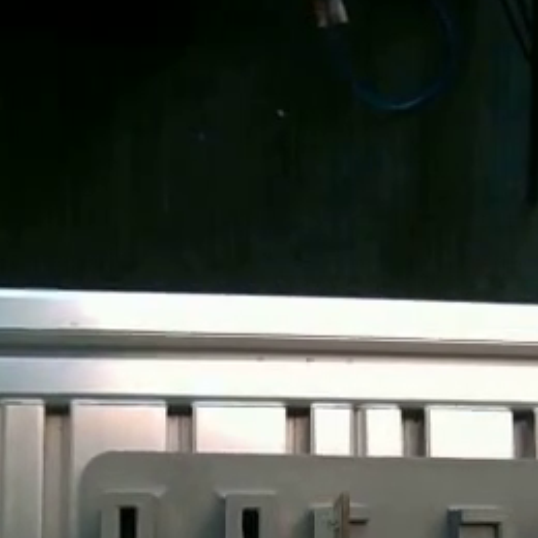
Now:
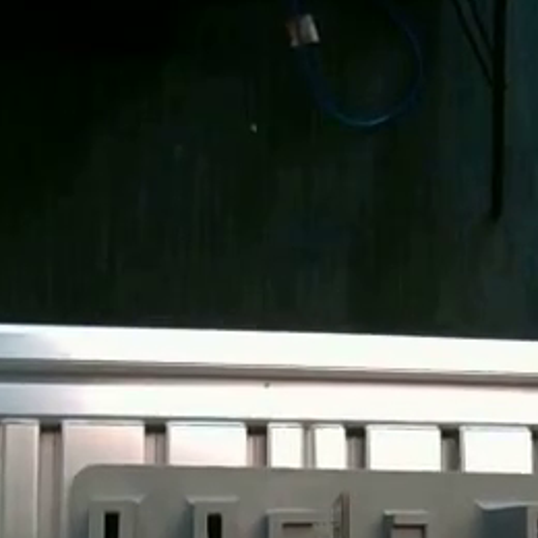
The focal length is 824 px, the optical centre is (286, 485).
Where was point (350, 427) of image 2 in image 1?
[407, 408]
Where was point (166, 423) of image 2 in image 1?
[192, 403]
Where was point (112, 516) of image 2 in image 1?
[129, 512]
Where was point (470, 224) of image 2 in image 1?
[507, 210]
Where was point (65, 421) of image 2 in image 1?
[74, 401]
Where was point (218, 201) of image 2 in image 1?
[244, 189]
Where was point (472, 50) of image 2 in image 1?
[509, 29]
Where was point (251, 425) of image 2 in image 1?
[291, 405]
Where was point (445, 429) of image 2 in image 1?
[518, 410]
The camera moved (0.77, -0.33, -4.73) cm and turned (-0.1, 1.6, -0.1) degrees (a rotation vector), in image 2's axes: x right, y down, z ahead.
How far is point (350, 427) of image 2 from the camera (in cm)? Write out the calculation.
Match in image 1: (407, 408)
Lens distortion: small
Without the rotation = (407, 408) rotated by (0.1, -1.6, 0.1) degrees = (384, 407)
Parallax in x = 384 - 350 = 34 px
Pixels from centre = 384 - 286 = 98 px
Depth = (focal length × move right - pixels from centre × move ahead) / parallax = (824 × 0.77 - 98 × (-4.73)) / 34 = (634.48 - (-463.54)) / 34 = 1098.02 / 34 = 32.3 cm
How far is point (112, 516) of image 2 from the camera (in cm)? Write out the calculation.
Match in image 1: (129, 512)
Lens distortion: small
Without the rotation = (129, 512) rotated by (0.1, -1.6, 0.1) degrees = (105, 510)
Parallax in x = 105 - 112 = -7 px, too small to triangulate
Depth by eye ≈ 29.2 cm
